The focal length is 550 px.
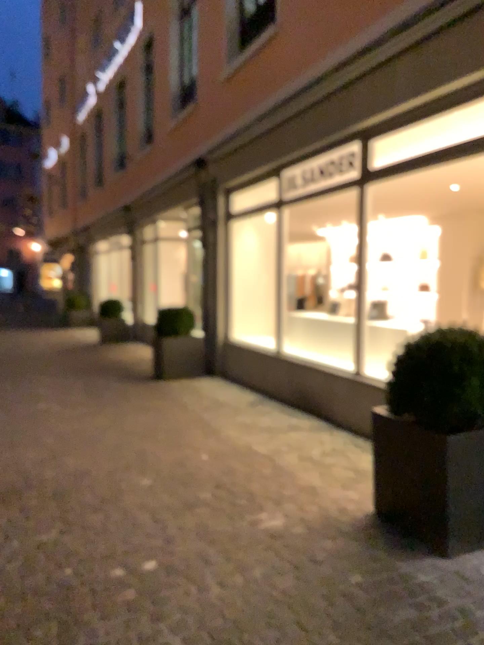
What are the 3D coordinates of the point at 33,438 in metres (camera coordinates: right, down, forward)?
(-1.81, 1.07, 4.77)

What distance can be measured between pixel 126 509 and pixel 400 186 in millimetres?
3138

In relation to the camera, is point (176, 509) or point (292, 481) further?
point (292, 481)

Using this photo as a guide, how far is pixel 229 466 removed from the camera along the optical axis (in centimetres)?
390

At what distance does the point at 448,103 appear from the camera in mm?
3615

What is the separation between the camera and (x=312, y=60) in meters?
4.87

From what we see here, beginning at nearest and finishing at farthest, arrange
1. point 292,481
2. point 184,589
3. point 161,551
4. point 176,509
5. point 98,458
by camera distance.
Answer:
point 184,589 → point 161,551 → point 176,509 → point 292,481 → point 98,458

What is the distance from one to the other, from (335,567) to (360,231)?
291 centimetres

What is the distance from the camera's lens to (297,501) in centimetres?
323

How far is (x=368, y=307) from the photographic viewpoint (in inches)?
187

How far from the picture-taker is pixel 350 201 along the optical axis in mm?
4781

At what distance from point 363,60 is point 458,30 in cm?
86

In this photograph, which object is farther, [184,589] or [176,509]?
[176,509]

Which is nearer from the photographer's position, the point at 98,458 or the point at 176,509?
the point at 176,509

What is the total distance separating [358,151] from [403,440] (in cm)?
273

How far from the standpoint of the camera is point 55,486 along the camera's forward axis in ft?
12.0

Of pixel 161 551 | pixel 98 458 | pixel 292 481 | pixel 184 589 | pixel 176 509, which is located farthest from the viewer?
pixel 98 458

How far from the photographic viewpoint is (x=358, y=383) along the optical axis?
15.1 ft

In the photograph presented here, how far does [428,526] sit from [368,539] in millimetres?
300

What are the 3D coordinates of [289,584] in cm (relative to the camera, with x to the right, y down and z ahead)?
(21, 115, 235)

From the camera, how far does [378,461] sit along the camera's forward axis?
283 centimetres

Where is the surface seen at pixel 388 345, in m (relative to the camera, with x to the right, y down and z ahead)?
(1.27, 0.26, 4.75)

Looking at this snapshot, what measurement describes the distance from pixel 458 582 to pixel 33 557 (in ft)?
6.55
